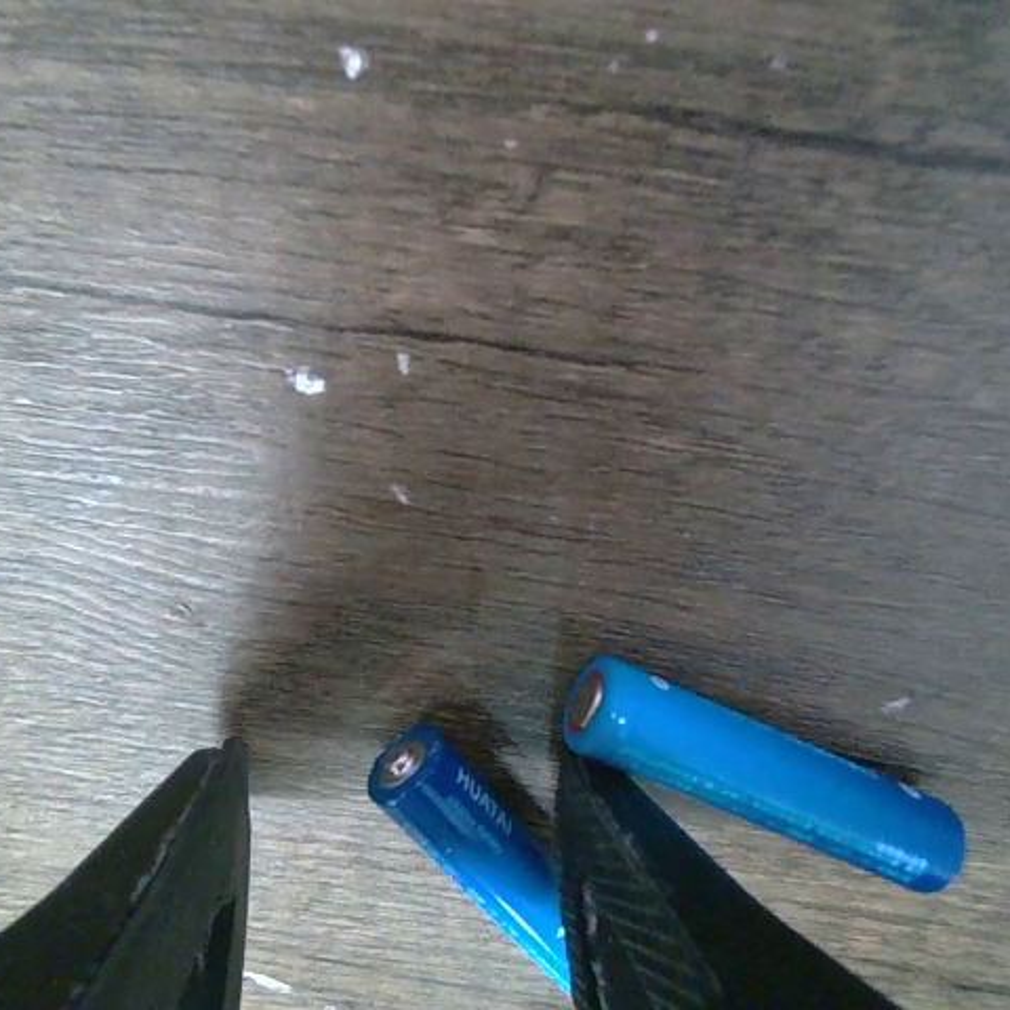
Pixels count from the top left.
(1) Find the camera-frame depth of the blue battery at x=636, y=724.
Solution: 3.2 in
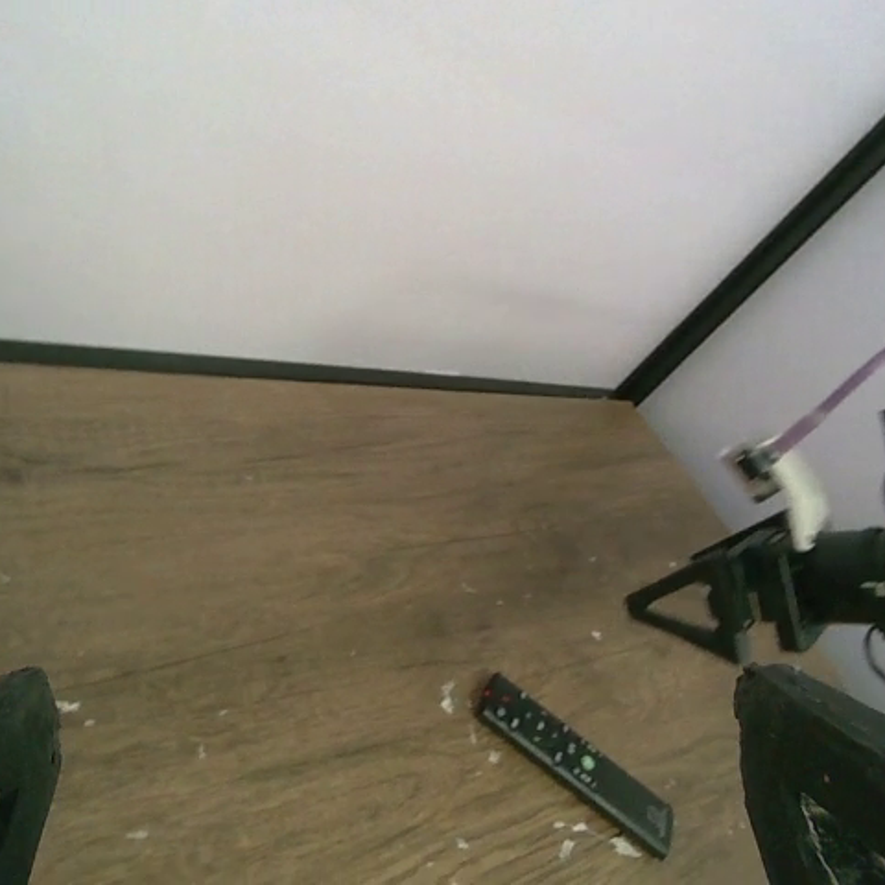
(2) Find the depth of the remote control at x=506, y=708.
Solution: 18.7 in
